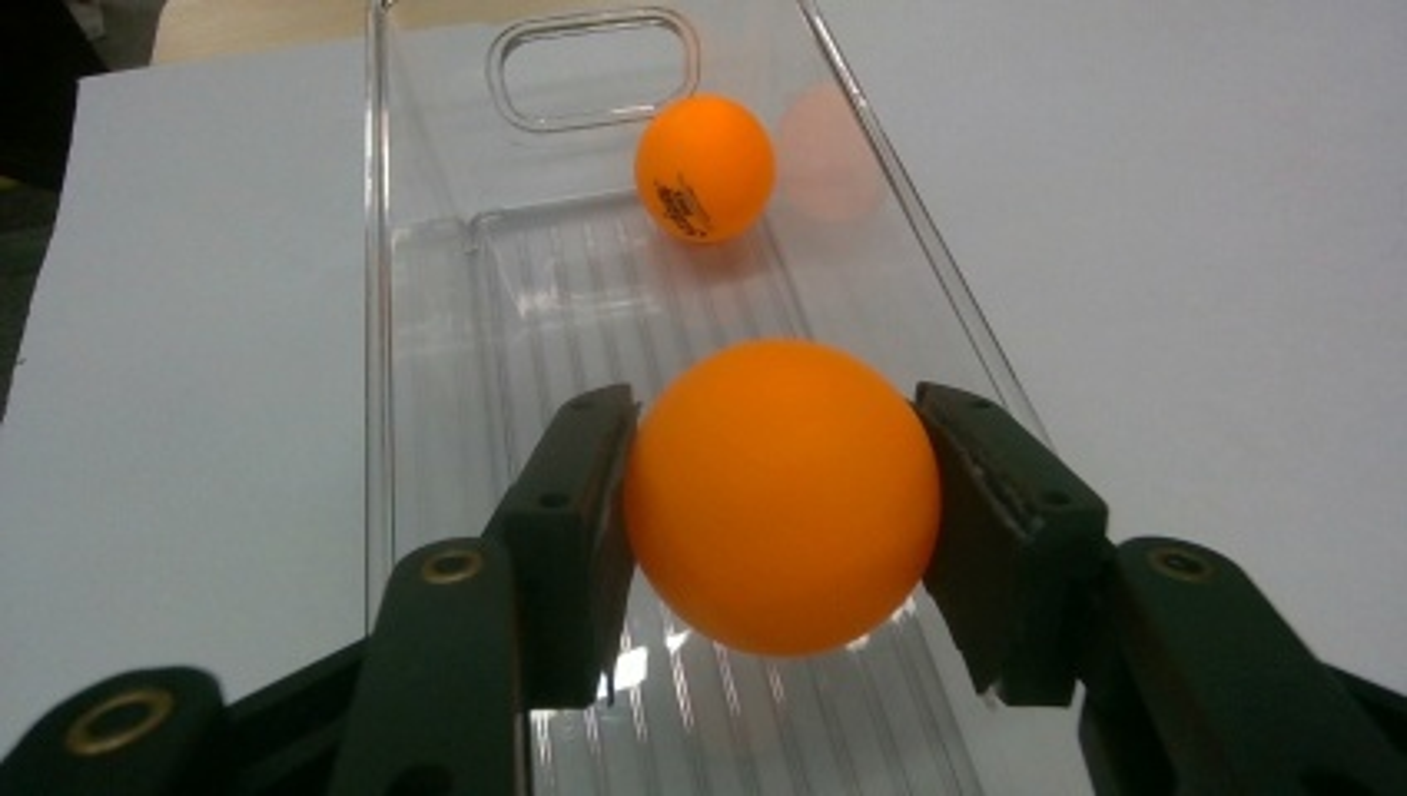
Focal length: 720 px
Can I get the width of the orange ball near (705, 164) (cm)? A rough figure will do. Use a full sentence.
The real width of the orange ball near (705, 164) is roughly 4 centimetres.
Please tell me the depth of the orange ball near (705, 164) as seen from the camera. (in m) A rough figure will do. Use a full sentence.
Measured from the camera, the orange ball near (705, 164) is 0.19 metres away.
